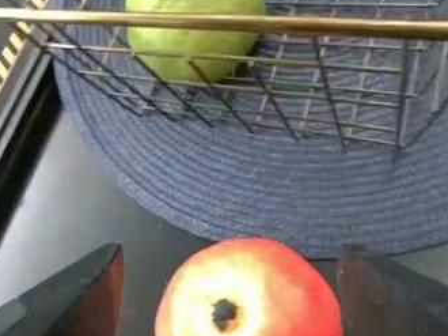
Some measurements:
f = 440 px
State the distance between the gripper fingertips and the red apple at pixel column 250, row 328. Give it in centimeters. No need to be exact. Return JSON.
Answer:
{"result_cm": 6}
